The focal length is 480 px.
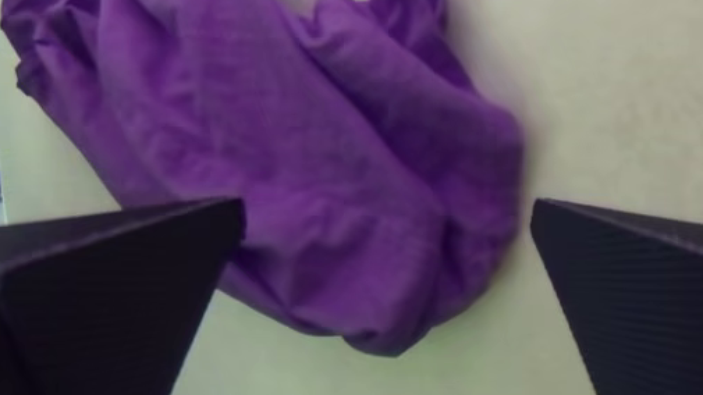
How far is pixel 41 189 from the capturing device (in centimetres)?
52.0

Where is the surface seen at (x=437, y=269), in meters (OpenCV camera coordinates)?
(0.034, 0.030, 0.190)

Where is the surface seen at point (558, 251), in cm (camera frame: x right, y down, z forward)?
(4.4, 1.3, 9.7)

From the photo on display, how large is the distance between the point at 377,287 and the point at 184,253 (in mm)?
116

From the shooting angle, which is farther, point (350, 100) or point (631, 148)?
point (350, 100)

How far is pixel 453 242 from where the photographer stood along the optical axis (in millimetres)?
191

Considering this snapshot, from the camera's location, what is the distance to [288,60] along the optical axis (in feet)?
0.640

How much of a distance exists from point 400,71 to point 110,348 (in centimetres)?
14.7

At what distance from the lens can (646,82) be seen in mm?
152

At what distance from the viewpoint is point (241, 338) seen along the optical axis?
319mm

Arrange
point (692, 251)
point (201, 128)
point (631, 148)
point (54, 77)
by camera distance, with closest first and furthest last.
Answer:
point (692, 251) < point (631, 148) < point (201, 128) < point (54, 77)

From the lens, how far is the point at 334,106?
0.190 metres

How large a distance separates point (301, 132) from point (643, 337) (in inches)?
6.27

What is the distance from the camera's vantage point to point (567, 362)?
194mm

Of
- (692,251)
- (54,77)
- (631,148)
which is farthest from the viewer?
(54,77)

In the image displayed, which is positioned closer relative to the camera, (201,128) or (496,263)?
(496,263)

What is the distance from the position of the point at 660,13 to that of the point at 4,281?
0.200 metres

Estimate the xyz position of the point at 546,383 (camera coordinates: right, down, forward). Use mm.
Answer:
(88, 93, 202)

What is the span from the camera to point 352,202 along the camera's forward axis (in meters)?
0.196

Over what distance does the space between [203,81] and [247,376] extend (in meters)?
0.217

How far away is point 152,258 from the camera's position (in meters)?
0.076

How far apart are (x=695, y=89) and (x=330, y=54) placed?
145 millimetres

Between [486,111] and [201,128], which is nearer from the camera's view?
[486,111]
